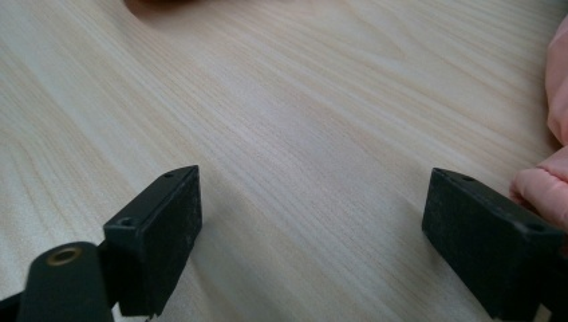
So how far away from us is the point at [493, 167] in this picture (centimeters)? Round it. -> 11cm
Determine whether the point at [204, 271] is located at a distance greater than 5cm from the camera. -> Yes
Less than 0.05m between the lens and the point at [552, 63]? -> No
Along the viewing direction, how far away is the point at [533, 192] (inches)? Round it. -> 4in
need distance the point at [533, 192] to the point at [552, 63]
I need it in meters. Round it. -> 0.07m
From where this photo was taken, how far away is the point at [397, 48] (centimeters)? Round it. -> 15cm
